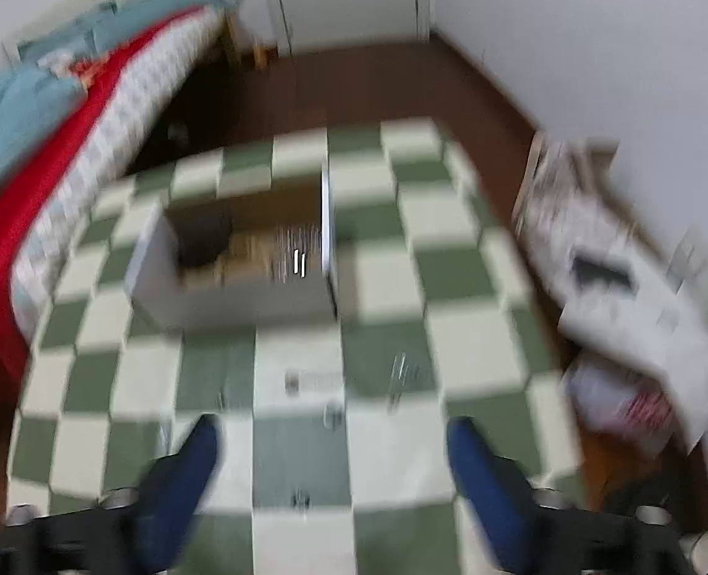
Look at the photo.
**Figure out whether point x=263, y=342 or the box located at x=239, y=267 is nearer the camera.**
point x=263, y=342

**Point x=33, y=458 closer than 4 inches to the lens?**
No.

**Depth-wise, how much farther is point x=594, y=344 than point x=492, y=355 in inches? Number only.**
9.9

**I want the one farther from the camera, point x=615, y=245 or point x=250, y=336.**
point x=615, y=245

